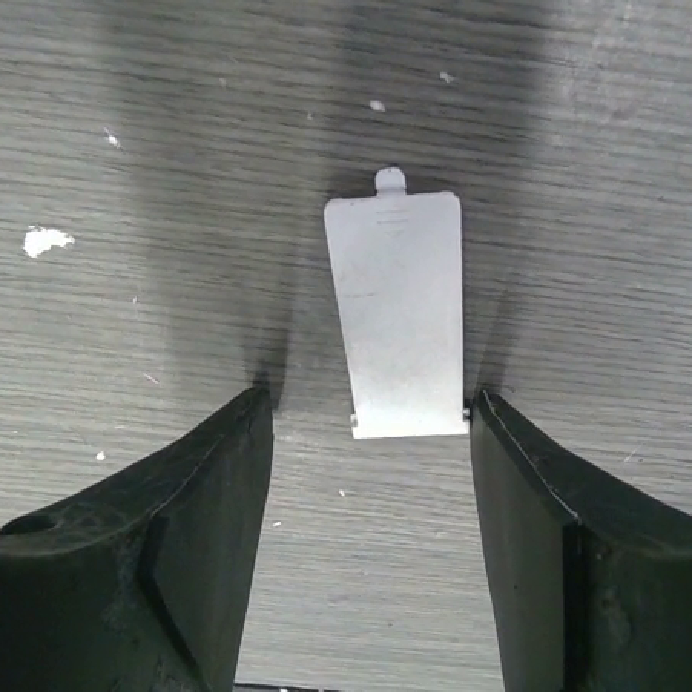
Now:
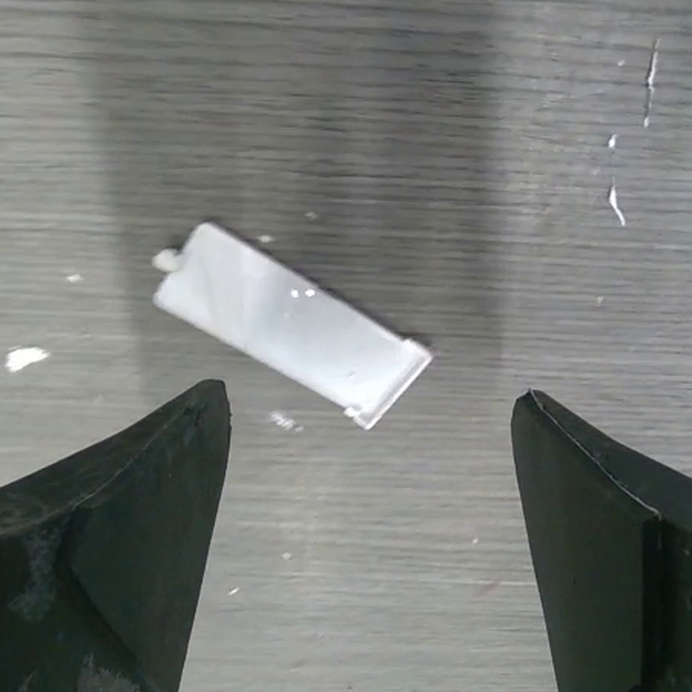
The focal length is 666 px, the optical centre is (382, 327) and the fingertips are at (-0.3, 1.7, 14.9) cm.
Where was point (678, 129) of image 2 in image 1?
out of view
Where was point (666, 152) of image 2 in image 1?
out of view
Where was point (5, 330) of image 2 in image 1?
[20, 202]
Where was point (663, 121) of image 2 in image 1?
out of view
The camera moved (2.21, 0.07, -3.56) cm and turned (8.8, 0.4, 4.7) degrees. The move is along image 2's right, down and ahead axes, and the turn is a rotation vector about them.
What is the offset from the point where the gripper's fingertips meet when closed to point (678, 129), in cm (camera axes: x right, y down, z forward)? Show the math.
Same point in image 1: out of view, so can't triangulate
Depth ≈ 13.8 cm
Right of the camera = (x − centre x) × depth ÷ focal length = (678 − 382) × 13.8 ÷ 666 = 6.1 cm
Down from the camera = (y − centre y) × depth ÷ focal length = (129 − 327) × 13.8 ÷ 666 = -4.1 cm
From the fingertips = (right, down, depth) − fingertips = (6.1, -4.1, 13.8) − (-0.3, 1.7, 14.9) = (6.4, -5.8, -1.1) cm
Between the fingers? no
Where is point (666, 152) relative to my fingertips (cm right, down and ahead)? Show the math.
Same point in image 1: out of view, so can't triangulate
Depth ≈ 14.0 cm
Right of the camera = (x − centre x) × depth ÷ focal length = (666 − 382) × 14.0 ÷ 666 = 6.0 cm
Down from the camera = (y − centre y) × depth ÷ focal length = (152 − 327) × 14.0 ÷ 666 = -3.7 cm
From the fingertips = (right, down, depth) − fingertips = (6.0, -3.7, 14.0) − (-0.3, 1.7, 14.9) = (6.3, -5.4, -0.9) cm
Between the fingers? no
